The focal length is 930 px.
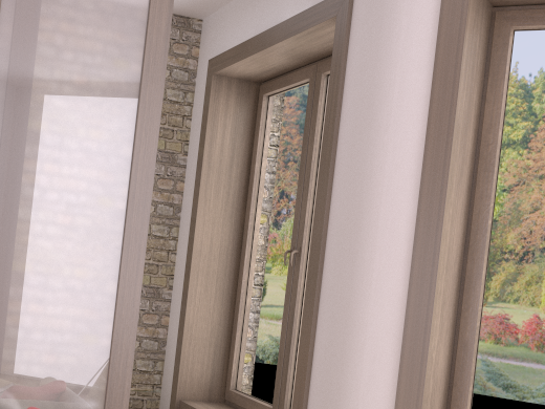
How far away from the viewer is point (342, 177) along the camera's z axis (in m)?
4.65

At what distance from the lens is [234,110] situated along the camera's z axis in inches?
260

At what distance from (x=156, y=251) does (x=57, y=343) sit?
10.3ft

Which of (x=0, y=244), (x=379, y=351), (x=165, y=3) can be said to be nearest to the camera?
(x=0, y=244)

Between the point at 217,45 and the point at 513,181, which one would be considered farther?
the point at 217,45

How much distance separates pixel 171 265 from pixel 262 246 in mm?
898

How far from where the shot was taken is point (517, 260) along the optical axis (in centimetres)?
435

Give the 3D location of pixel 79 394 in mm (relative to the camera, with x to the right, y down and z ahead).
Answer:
(-788, 776, 3701)

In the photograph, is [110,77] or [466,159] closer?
[110,77]

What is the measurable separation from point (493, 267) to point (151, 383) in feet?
10.5

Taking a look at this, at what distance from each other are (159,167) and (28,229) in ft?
10.5

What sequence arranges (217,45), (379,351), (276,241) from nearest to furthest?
(379,351) → (276,241) → (217,45)

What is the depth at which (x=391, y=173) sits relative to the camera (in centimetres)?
427

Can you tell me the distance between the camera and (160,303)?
6.79 metres

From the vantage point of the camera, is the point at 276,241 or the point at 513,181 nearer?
the point at 513,181

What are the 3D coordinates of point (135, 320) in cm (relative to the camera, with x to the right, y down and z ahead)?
(-56, 48, 380)

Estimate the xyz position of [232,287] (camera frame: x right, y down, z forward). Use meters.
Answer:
(-0.28, 0.59, 6.56)

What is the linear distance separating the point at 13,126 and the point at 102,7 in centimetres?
61

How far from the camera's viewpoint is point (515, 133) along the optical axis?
4.43 meters

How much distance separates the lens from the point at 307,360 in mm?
4655

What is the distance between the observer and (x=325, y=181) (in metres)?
4.75

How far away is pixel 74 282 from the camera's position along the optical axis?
12.2 feet

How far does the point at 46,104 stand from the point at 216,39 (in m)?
3.10
